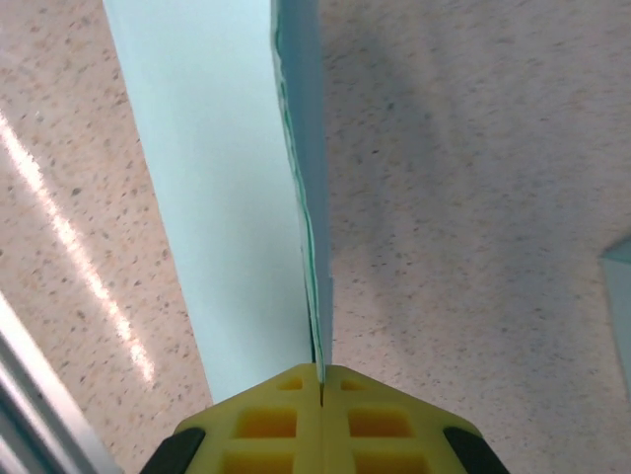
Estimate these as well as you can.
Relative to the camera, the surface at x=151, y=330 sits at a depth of 9.4 inches.
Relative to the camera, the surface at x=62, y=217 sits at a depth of 8.5 inches.
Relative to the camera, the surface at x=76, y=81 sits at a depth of 8.0 inches.
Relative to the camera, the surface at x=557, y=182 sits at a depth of 11.0 inches.
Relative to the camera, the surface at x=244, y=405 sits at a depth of 2.8 inches.
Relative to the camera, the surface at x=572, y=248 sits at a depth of 11.6 inches.
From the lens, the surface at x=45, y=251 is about 8.5 inches away.
